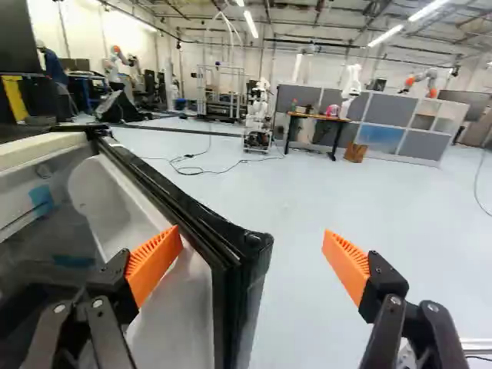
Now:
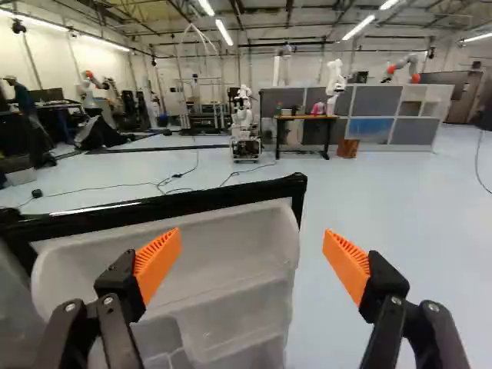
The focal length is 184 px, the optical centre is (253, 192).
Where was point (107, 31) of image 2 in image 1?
[138, 9]
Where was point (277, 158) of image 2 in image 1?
[285, 153]
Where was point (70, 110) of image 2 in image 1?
[94, 82]
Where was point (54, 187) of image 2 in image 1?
hidden
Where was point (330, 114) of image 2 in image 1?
[342, 117]
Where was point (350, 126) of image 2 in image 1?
[361, 132]
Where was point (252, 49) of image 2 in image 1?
[277, 44]
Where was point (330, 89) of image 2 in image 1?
[346, 92]
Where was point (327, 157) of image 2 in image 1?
[334, 159]
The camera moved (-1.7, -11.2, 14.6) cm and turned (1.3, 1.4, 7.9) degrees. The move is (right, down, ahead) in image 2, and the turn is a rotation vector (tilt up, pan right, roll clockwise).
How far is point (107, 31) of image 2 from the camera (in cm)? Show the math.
Same point in image 1: (138, 9)
Lens distortion: too large to triangulate
Estimated depth ≈ 594.5 cm
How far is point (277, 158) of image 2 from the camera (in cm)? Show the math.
Same point in image 1: (285, 153)
Lens distortion: small
With the camera's turn undone = (285, 153) rotated by (-1.3, -1.4, -7.9) degrees = (275, 154)
Disparity in y = 154 − 158 = -4 px, too small to triangulate
Estimated depth ≈ 335.3 cm
